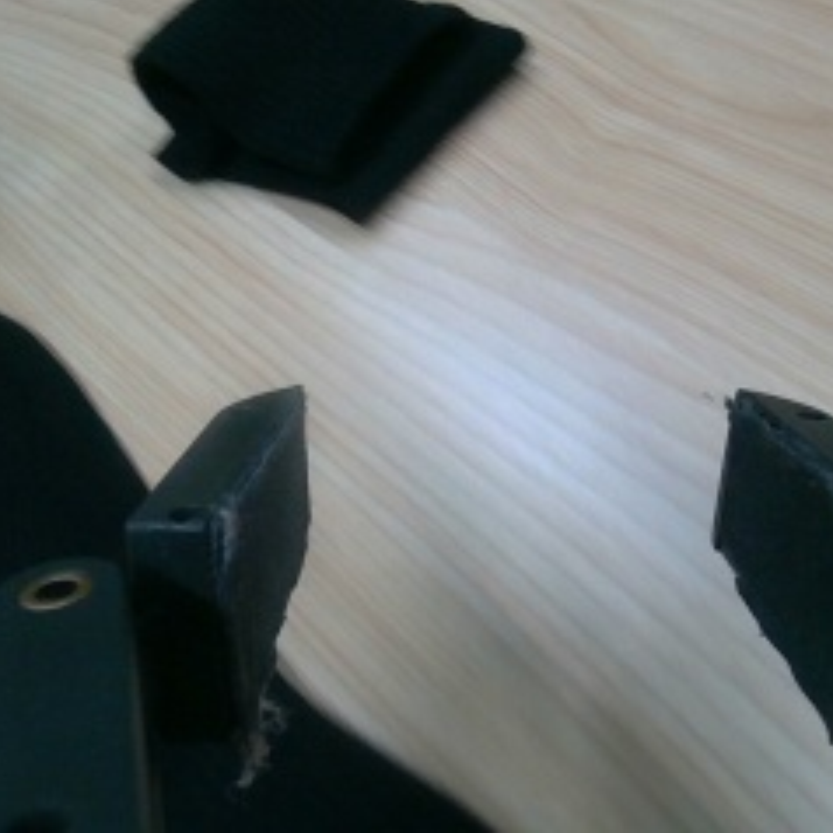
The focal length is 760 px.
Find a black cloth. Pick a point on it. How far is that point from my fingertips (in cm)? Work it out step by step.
Where the fingertips would meet: at (500, 456), depth ≈ 11.2 cm
Black cloth: at (309, 89), depth ≈ 21.1 cm
Forward = object depth − fingertip depth = 21.1 − 11.2 = 9.9 cm
Right of the fingertips ≈ -4.5 cm
Down from the fingertips ≈ -9.6 cm
Total distance = √(forward² + right² + down²) = √(9.9² + (-4.5)² + (-9.6)²) = 14.5 cm
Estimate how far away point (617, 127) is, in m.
0.224
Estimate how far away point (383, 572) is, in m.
0.162
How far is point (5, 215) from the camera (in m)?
0.234
